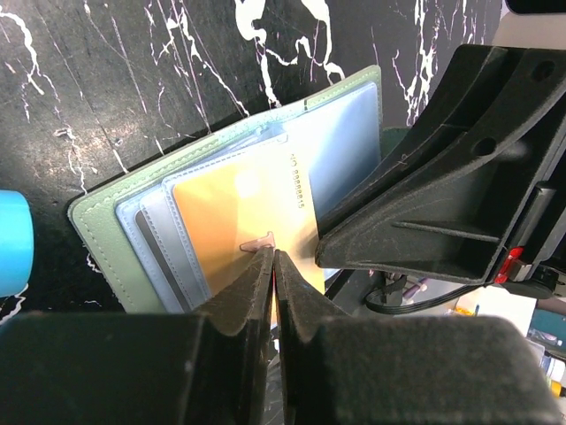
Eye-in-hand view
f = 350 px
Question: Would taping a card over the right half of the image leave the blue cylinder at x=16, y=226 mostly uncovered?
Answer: Yes

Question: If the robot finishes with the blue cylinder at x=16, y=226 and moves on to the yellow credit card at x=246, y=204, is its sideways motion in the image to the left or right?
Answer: Right

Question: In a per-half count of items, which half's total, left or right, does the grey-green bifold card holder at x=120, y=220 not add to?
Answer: Right

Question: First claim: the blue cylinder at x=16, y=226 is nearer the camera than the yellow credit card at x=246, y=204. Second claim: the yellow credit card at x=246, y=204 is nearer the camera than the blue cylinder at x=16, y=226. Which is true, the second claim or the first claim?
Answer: The first claim

